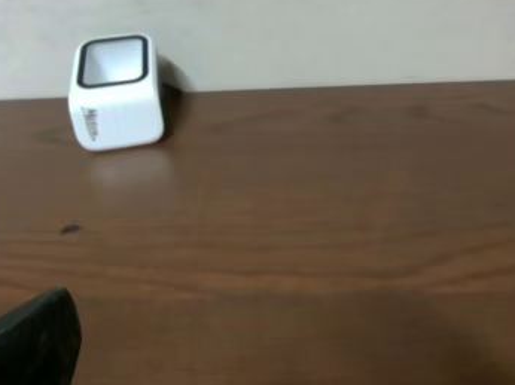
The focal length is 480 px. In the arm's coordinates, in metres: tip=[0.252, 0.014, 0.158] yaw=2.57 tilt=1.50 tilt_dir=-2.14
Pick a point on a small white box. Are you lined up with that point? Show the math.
Small white box: pixel (113, 88)
Spot straight below the gripper: below the picture
Offset right in the picture: about -0.202 m
Offset up in the picture: about 0.375 m
Picture right, in the arm's axes = (cos(yaw), sin(yaw)) = (cos(2.57), sin(2.57)) = (-0.841, 0.541)
Picture up, in the arm's axes = (-sin(yaw), cos(yaw)) = (-0.541, -0.841)
Move = offset right * picture right + offset up * picture up = -0.202 * (-0.841, 0.541) + 0.375 * (-0.541, -0.841) = (-0.033, -0.425) m
Goal = tip + move = (0.252, 0.014) + (-0.033, -0.425) = (0.219, -0.411) m
Length of the move = sqrt((-0.033)^2 + (-0.425)^2) = 0.426 m
Lined up (within 0.02 m)? 0.426 >= 0.02, so no
